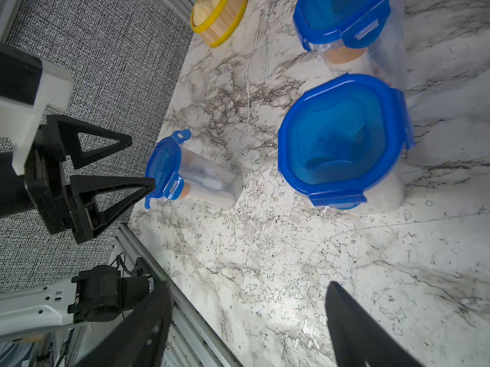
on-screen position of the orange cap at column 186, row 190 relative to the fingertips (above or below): above
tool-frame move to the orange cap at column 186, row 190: 9.6 centimeters to the left, 6.3 centimeters down, 20.0 centimeters forward
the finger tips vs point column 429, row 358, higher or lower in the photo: higher
